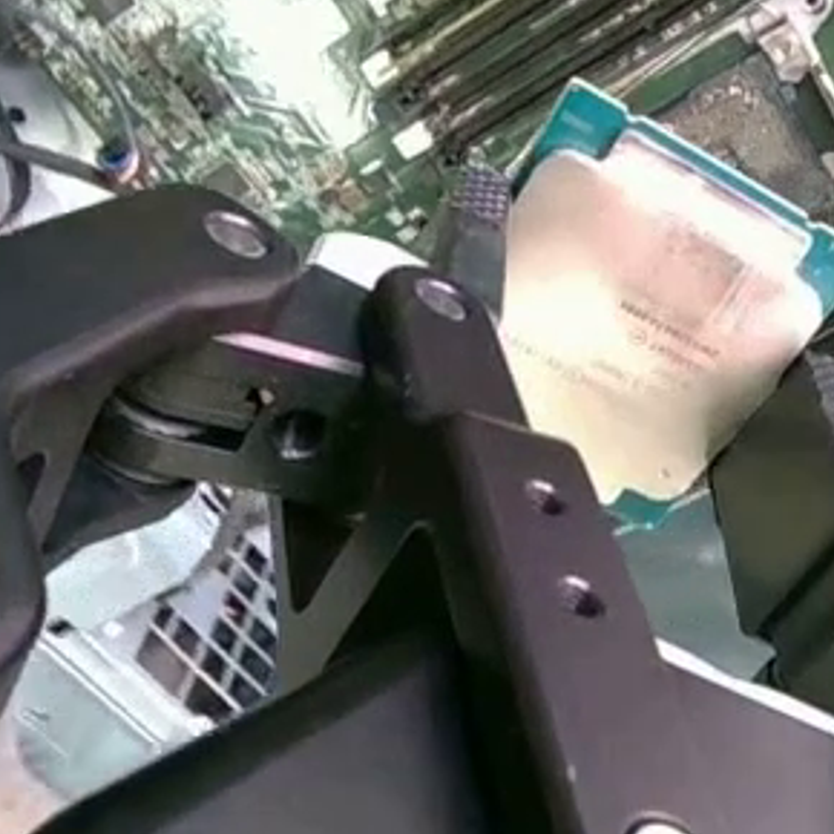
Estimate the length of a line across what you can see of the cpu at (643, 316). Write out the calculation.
True span ≈ 4.2 cm
Edges: (504, 222), (764, 398)
Span in pixels = √((764 − 504)² + (398 − 222)²) = 314 px
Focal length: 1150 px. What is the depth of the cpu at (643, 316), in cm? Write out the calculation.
Depth = focal length × true span / span in pixels = 1150 × 4.2 / 314 = 15.4 cm
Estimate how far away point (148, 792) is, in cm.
6.0
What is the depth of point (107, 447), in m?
0.10
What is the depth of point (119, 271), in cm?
9.1
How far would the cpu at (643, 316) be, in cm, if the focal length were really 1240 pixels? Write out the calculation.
Depth = focal length × true span / span in pixels = 1240 × 4.2 / 314 = 16.6 cm
